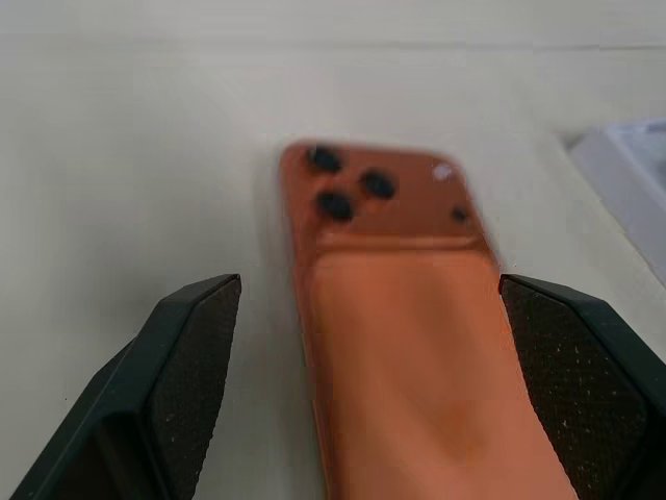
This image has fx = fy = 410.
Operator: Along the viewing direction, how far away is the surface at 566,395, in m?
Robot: 0.073 m.
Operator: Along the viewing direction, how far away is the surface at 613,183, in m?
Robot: 0.215 m.
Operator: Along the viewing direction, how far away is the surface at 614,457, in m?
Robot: 0.061 m.
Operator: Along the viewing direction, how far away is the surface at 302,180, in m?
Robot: 0.140 m.
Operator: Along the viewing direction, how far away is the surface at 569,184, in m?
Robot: 0.221 m.
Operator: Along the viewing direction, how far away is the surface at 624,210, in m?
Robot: 0.212 m.
